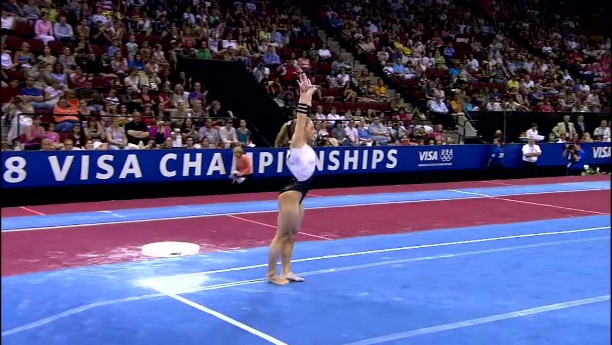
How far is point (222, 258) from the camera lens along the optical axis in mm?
8680

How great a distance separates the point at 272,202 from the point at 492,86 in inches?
565

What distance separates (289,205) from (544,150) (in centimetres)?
1676

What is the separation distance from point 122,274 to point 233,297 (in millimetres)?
1652

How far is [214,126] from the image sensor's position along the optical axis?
16234 millimetres

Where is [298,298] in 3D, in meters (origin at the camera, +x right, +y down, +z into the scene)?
(-0.07, 1.27, 6.71)

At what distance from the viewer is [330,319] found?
5957mm

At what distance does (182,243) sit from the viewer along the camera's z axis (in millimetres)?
9211

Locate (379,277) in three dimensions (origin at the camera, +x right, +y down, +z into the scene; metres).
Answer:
(0.85, 1.21, 7.71)

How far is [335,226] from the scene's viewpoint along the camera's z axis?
38.0ft

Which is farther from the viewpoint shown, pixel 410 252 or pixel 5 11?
pixel 5 11

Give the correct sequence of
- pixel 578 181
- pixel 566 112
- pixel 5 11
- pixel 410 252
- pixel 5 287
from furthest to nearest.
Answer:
pixel 566 112
pixel 578 181
pixel 5 11
pixel 410 252
pixel 5 287

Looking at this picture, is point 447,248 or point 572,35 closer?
point 447,248

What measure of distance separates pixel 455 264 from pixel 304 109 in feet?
10.1

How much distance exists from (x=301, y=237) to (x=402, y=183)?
9.10 m

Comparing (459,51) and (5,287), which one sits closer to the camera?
(5,287)

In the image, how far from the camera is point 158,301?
255 inches

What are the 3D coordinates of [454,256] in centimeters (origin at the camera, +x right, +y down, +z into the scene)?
(201, 114, 903)

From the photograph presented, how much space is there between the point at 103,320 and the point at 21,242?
4.42 meters

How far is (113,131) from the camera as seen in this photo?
14.3m

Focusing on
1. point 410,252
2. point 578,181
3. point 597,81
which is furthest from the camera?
point 597,81

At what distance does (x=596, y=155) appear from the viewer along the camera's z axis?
2325 cm

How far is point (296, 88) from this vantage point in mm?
20359
